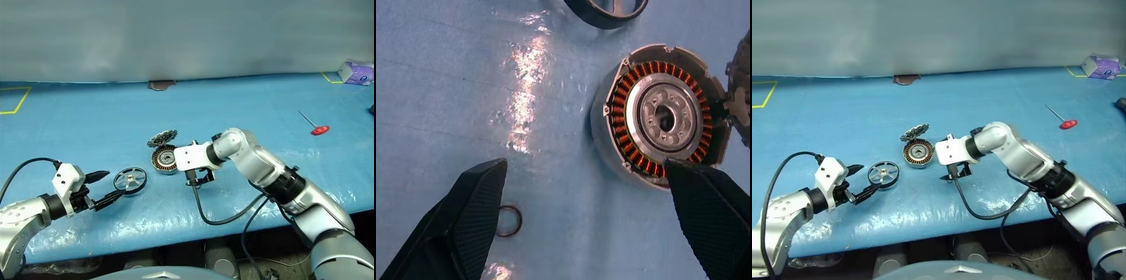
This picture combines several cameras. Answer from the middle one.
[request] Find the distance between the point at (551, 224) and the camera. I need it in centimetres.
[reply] 16.2cm
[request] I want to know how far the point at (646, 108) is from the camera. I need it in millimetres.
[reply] 156mm
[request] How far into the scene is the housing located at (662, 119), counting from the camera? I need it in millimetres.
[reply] 161mm
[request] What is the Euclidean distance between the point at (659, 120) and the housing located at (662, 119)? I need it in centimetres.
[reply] 0.3cm
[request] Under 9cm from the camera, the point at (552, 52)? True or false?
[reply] false
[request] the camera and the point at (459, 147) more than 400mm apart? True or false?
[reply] false
